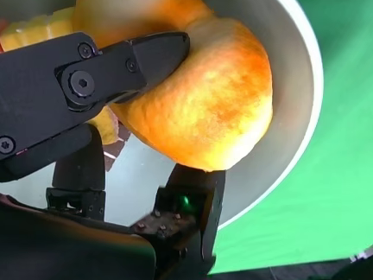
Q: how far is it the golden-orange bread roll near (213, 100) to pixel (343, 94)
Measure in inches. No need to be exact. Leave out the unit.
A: 9
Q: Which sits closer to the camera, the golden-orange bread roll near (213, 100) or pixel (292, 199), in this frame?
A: golden-orange bread roll near (213, 100)
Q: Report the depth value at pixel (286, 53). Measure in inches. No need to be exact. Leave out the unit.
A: 5
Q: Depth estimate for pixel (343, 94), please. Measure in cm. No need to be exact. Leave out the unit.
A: 29
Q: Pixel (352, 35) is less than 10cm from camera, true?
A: No
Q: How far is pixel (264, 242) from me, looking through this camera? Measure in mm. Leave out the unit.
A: 516
